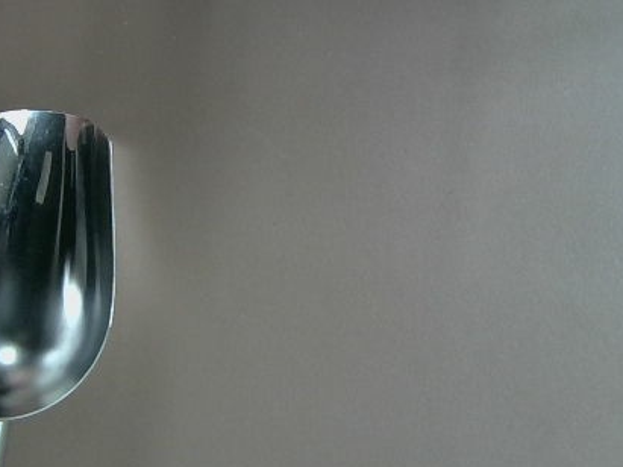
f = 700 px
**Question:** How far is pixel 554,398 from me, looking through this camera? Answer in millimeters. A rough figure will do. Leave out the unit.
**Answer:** 379

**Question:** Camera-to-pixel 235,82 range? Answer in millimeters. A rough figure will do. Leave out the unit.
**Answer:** 358

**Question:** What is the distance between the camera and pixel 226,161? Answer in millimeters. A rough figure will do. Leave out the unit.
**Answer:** 359

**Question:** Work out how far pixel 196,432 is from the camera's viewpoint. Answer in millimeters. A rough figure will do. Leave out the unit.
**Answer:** 362

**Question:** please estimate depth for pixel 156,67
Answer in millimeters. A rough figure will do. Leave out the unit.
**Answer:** 354

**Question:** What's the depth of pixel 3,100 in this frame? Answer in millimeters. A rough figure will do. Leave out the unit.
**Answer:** 347

